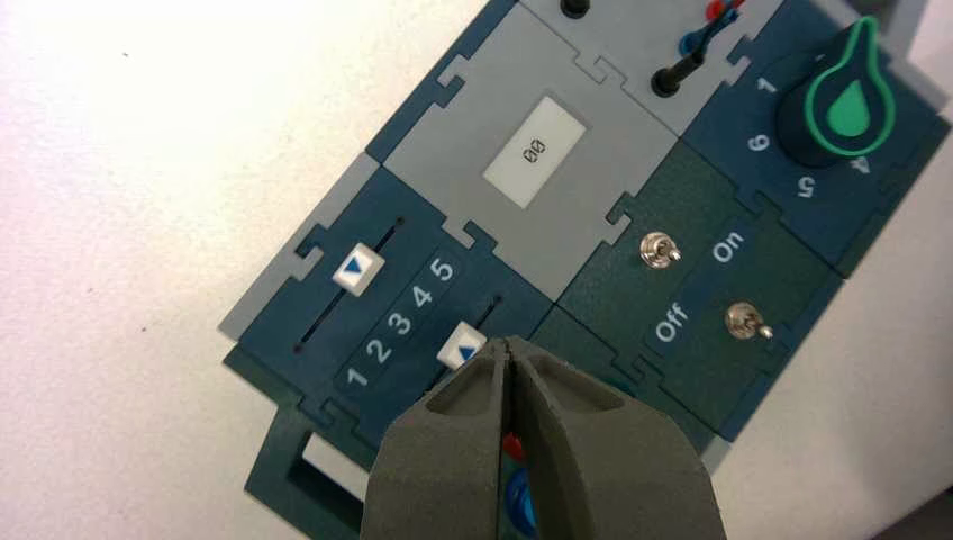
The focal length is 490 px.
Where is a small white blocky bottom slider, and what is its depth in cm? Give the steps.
Pixel: (359, 269)
Opposite edges: (345, 288), (372, 249)
Span in pixels = √((372 − 345)² + (288 − 249)²) = 47 px
Physical span ≈ 1.9 cm
Depth = focal length × physical span / span in pixels = 490 × 1.9 / 47 = 19.8 cm
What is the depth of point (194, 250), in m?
0.288
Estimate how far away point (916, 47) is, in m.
0.282
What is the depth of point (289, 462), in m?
0.207
